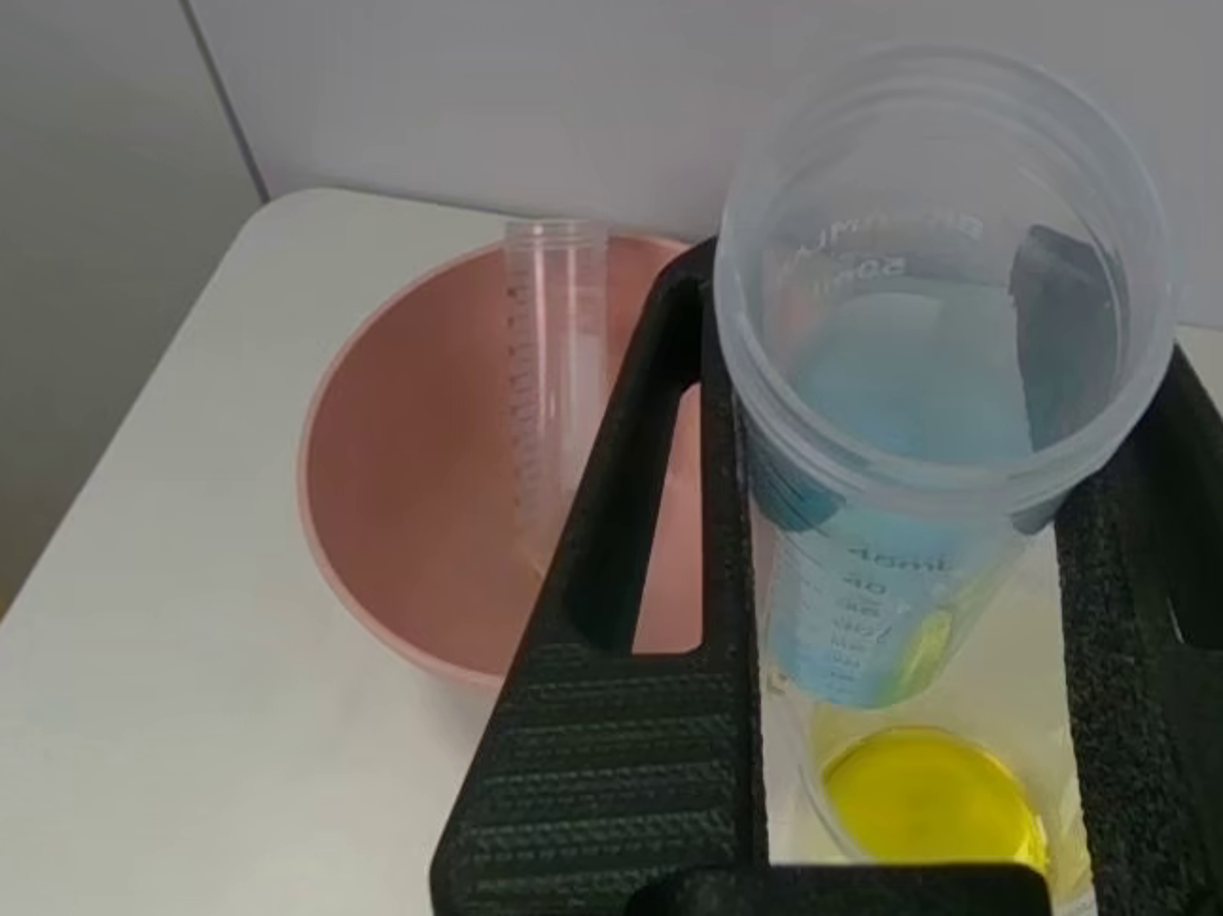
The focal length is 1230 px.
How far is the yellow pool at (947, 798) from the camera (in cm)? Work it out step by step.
True span ≈ 6.1 cm
Edge pixels: (825, 789), (1032, 805)
Span in the image = √((1032 - 825)² + (805 - 789)²) = 208 px
Depth = focal length · true span / span in the image = 1230 · 6.1 / 208 = 36.1 cm
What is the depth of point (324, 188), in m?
0.501
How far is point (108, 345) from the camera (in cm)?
64.0
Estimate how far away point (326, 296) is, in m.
0.468
